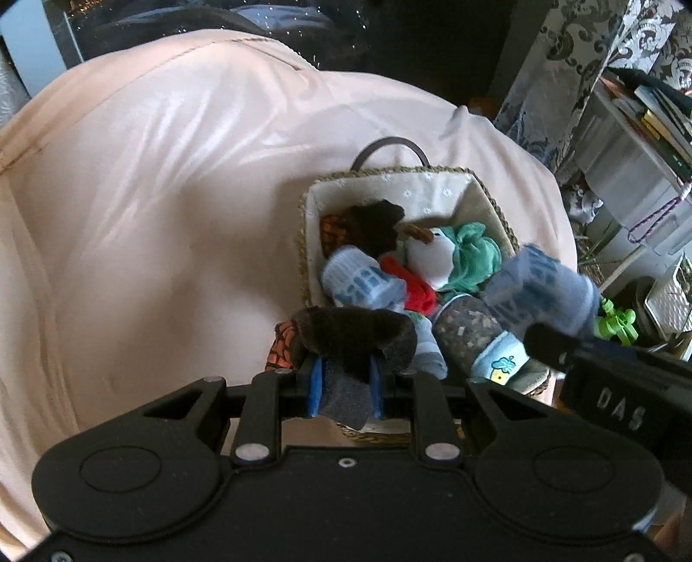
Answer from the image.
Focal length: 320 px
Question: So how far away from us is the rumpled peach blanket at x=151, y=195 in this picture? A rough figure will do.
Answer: around 0.38m

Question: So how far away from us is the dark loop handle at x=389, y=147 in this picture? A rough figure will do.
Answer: around 0.45m

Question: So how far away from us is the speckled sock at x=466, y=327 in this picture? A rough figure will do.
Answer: around 0.24m

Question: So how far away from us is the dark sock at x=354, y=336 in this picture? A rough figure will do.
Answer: around 0.13m

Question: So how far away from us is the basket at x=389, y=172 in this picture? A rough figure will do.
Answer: around 0.29m

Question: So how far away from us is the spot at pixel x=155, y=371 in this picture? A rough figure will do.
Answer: around 0.29m

